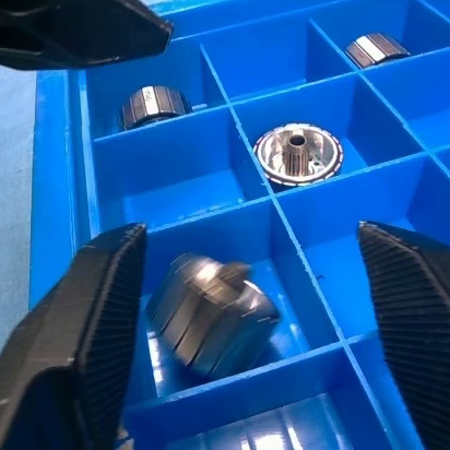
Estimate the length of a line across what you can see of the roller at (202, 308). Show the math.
Physical span ≈ 3.7 cm
Endpoints: (162, 281), (263, 348)
Apparent span = √((263 - 162)² + (348 - 281)²) = 121 px
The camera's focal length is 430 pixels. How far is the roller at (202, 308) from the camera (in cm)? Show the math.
Depth = focal length × physical span / apparent span = 430 × 3.7 / 121 = 13.1 cm
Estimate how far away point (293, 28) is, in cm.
20.6
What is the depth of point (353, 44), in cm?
20.4
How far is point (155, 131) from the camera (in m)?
0.171
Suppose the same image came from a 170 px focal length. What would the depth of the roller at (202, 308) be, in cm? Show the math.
Depth = focal length × physical span / apparent span = 170 × 3.7 / 121 = 5.2 cm
